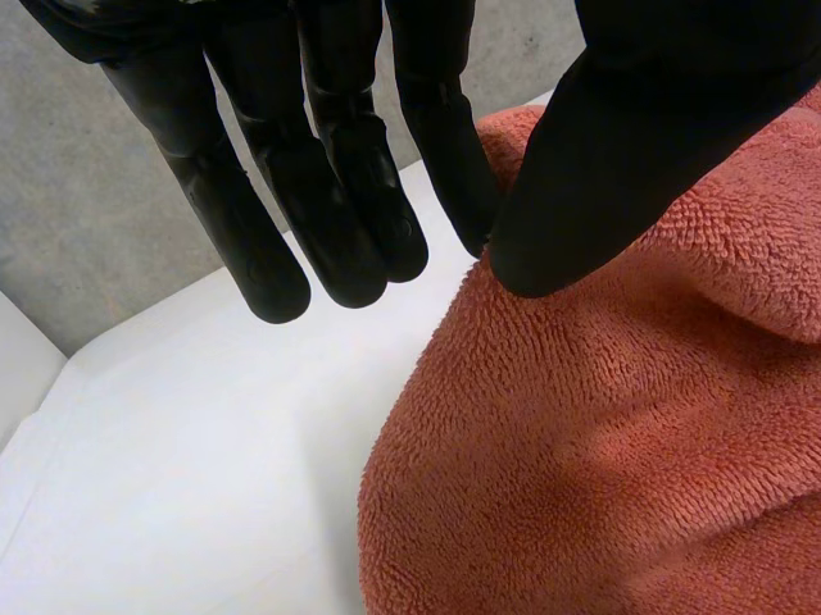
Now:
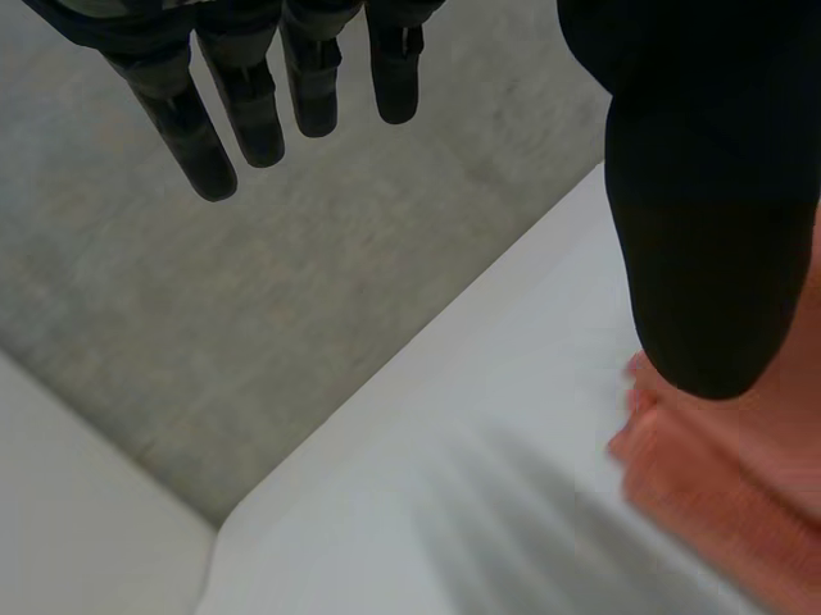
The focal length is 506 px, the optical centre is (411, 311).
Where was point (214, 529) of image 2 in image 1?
[64, 359]
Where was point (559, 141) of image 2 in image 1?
[499, 69]
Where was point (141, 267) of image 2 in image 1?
[19, 66]
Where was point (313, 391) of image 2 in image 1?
[193, 248]
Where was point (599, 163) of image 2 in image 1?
[530, 103]
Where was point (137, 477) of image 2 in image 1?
out of view
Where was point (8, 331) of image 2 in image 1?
out of view
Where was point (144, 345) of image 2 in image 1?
[13, 154]
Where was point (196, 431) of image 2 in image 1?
[62, 257]
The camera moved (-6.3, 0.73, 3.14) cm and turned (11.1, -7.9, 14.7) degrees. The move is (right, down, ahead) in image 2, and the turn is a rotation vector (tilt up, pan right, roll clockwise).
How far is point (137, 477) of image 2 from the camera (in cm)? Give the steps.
Match in image 1: out of view, so can't triangulate
Estimated depth ≈ 60.8 cm
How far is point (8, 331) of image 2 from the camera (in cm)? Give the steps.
Match in image 1: out of view, so can't triangulate
Estimated depth ≈ 58.2 cm
